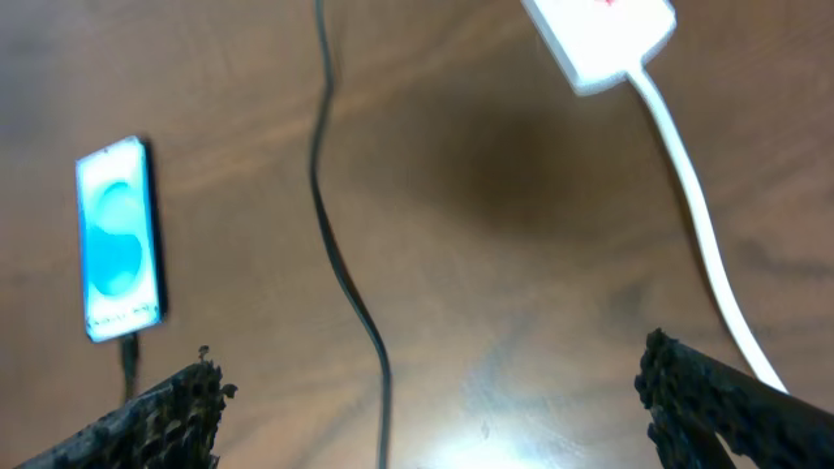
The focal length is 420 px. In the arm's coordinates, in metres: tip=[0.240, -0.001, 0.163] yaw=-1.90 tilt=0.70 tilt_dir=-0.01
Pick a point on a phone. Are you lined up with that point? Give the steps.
Phone: pixel (117, 219)
Going straight down, the gripper lands at: (486, 354)
Error right in the image ≈ -0.292 m
Error up in the image ≈ 0.099 m
Image right, in the arm's axes = (cos(yaw), sin(yaw)) = (cos(-1.90), sin(-1.90)) = (-0.323, -0.946)
Image up, in the arm's axes = (-sin(yaw), cos(yaw)) = (0.946, -0.323)
Move = error right × image right + error up × image up = -0.292 × (-0.323, -0.946) + 0.099 × (0.946, -0.323) = (0.188, 0.244) m
Target = tip + move = (0.240, -0.001) + (0.188, 0.244) = (0.428, 0.243) m
Distance to move = √(0.188² + 0.244²) = 0.308 m
Lined up (within 0.02 m)? 0.308 ≥ 0.02, so no
